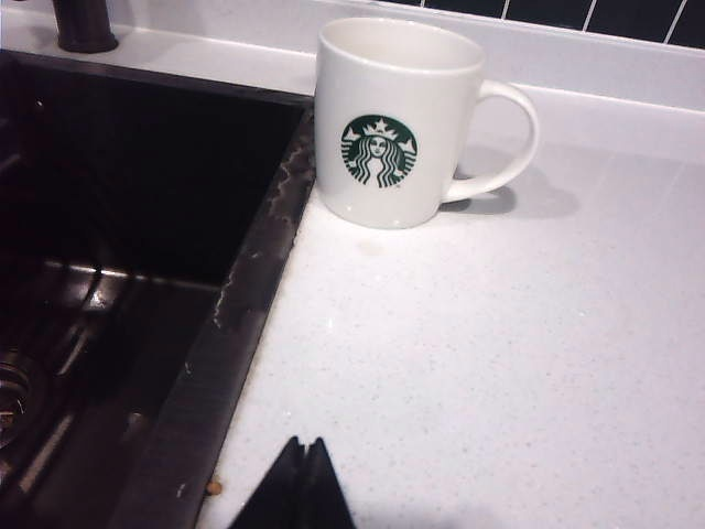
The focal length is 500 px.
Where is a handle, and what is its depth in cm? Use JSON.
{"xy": [461, 190], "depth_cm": 29.1}
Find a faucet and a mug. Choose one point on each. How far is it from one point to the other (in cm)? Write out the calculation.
Faucet: pixel (82, 19), depth ≈ 42.6 cm
Mug: pixel (400, 83), depth ≈ 23.3 cm
Difference in the image plane ≈ 28.2 cm
Depth difference = 42.6 − 23.3 = 19.3 cm
Straight-line distance = √(difference in the image plane² + depth difference²) = √(28.2² + 19.3²) = 34.2 cm
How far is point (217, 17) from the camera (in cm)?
49.0
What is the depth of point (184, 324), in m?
0.474
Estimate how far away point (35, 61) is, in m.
0.399
